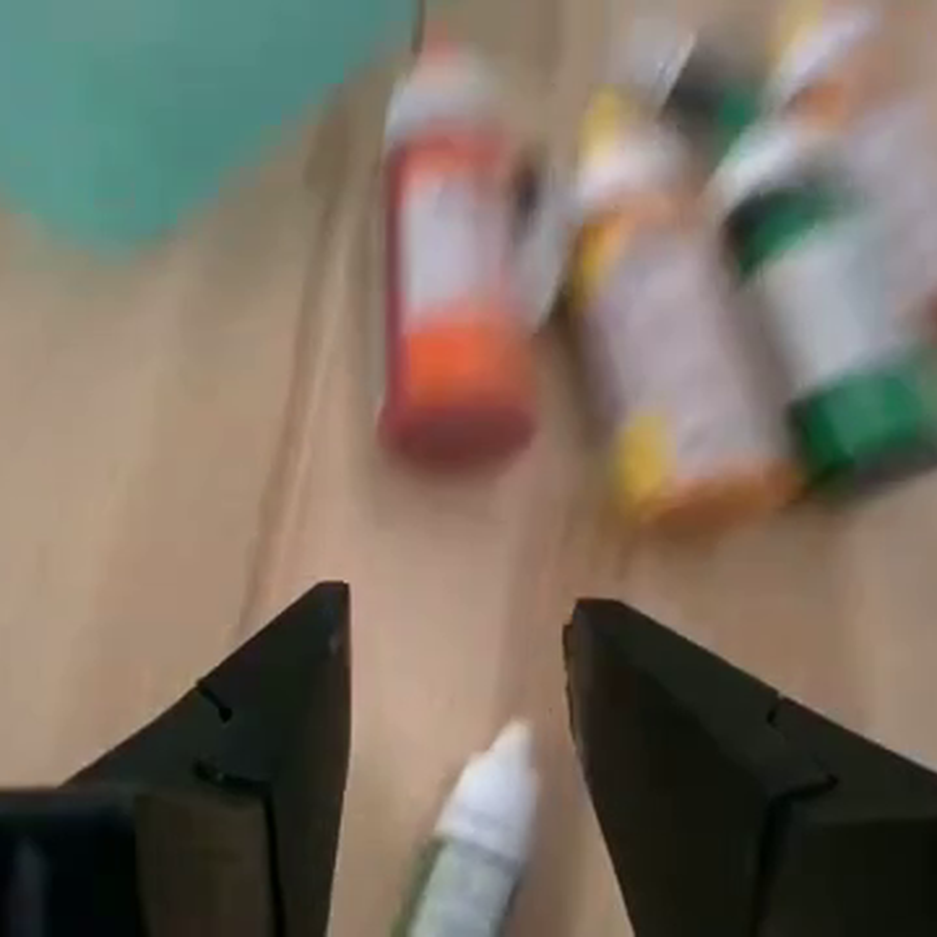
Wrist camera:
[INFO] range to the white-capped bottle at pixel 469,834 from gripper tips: 7.2 cm.
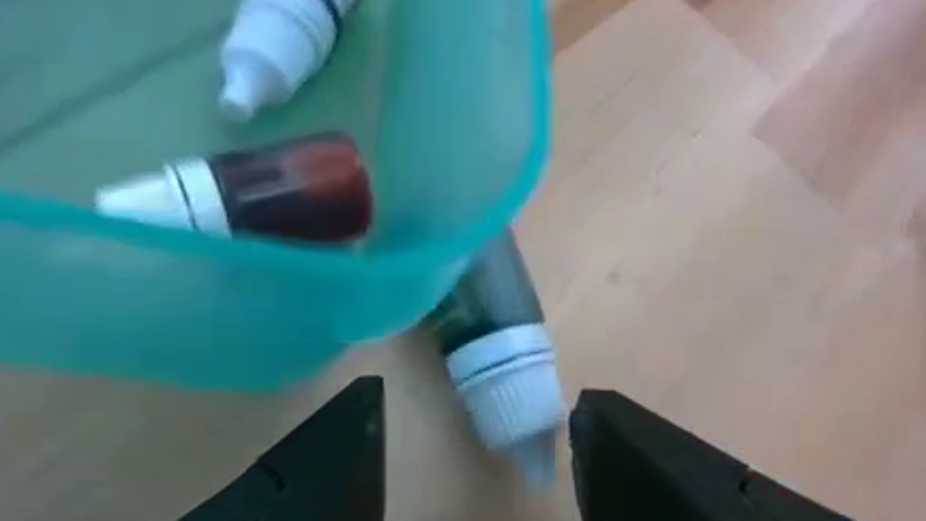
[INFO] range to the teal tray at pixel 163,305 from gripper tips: 5.3 cm.
